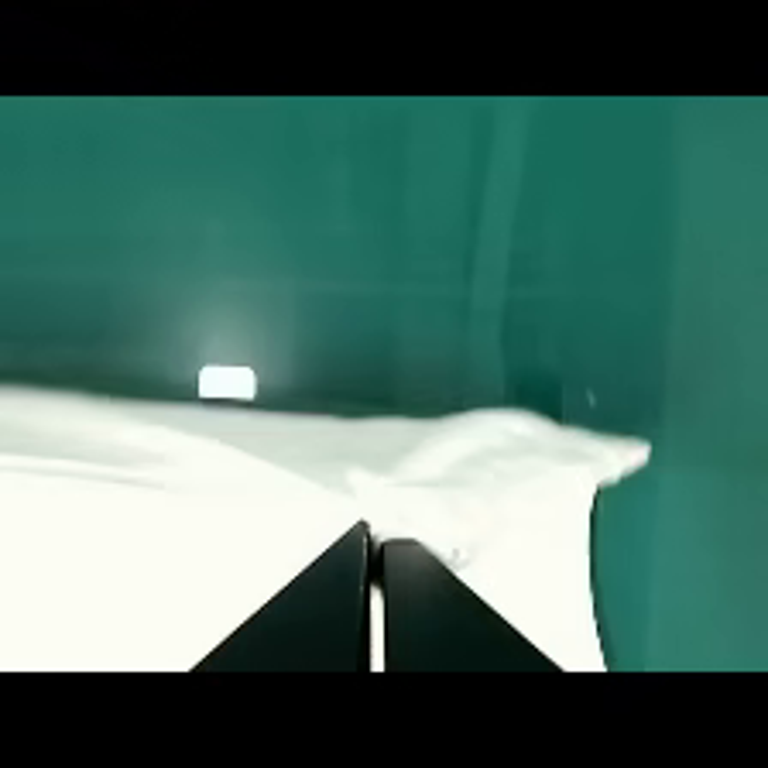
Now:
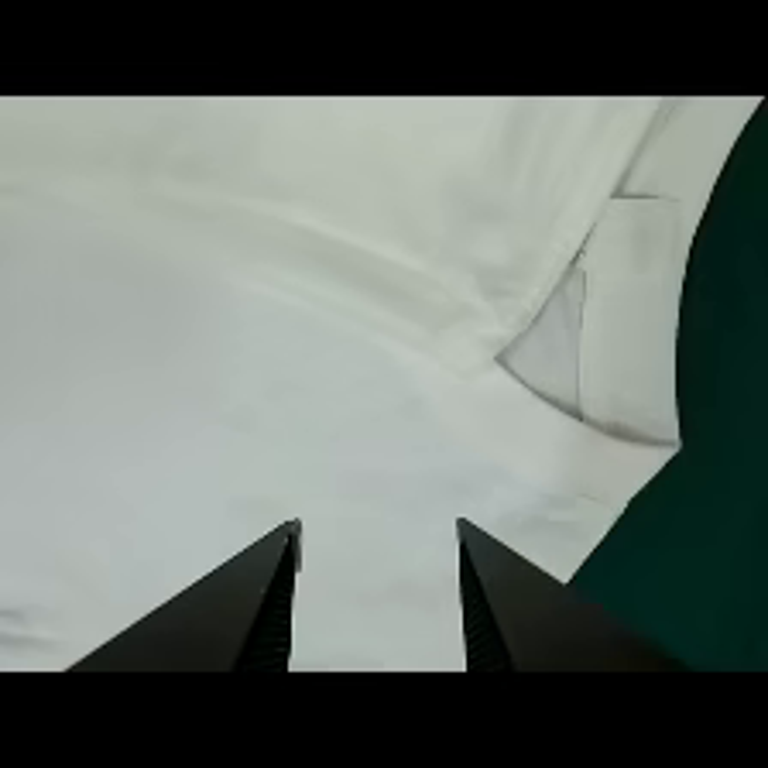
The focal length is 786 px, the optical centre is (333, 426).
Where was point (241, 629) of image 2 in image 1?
on the gripper
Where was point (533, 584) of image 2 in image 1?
on the gripper
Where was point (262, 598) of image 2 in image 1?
on the gripper
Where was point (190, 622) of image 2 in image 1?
on the gripper
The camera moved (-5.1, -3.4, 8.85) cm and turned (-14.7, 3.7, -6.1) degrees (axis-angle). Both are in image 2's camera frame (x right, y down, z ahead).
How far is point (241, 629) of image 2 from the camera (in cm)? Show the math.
In image 1: it moves with the camera, so can't triangulate
Depth by eye: about 12.1 cm
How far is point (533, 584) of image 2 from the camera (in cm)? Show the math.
In image 1: it moves with the camera, so can't triangulate
Depth by eye: about 13.2 cm
